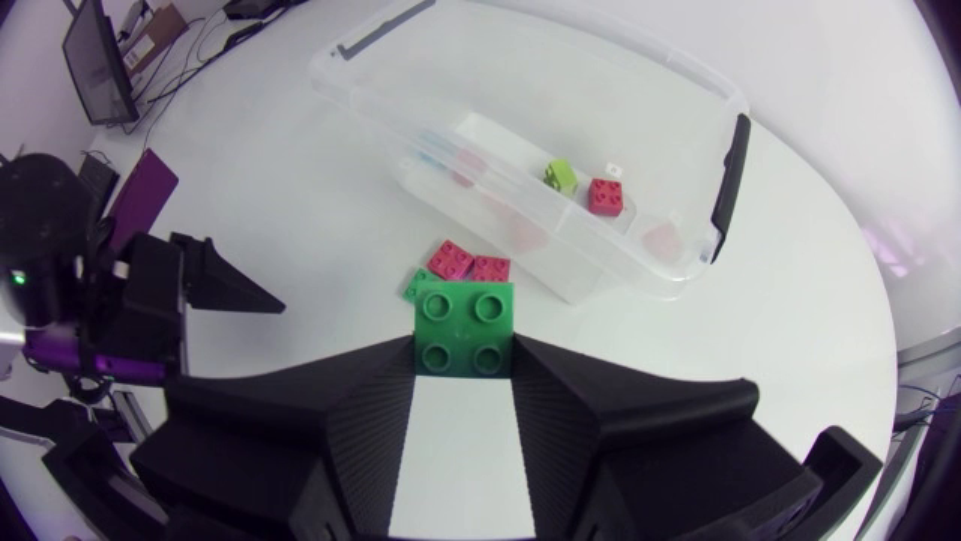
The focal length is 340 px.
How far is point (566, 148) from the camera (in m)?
0.352
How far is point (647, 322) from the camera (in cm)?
29.0
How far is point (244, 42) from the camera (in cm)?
56.4
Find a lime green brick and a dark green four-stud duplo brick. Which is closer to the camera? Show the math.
Lime green brick: pixel (560, 175), depth ≈ 31.6 cm
Dark green four-stud duplo brick: pixel (464, 322), depth ≈ 10.1 cm
Depths: 10.1 < 31.6
Closer to the camera: dark green four-stud duplo brick
